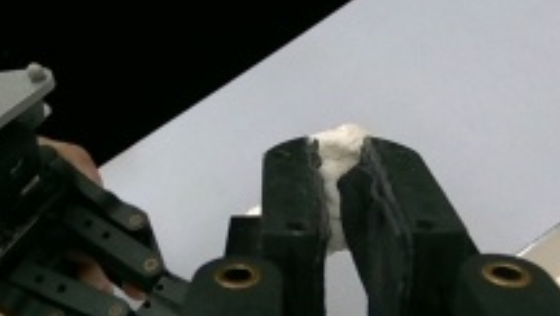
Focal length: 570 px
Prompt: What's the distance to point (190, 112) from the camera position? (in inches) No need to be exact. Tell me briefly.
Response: 20 inches, roughly.

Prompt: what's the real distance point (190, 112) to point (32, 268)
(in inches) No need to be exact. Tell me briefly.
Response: Roughly 12 inches in a straight line.

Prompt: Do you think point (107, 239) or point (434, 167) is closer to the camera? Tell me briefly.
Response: Point (107, 239), by the look of it.

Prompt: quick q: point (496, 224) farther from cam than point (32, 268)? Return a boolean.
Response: true

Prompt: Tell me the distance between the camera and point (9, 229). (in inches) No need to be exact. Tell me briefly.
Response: About 9 inches.

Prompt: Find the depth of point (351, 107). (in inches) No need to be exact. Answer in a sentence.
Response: It's 16 inches away.

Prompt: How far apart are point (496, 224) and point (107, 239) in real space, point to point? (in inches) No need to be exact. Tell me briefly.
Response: Around 7 inches.

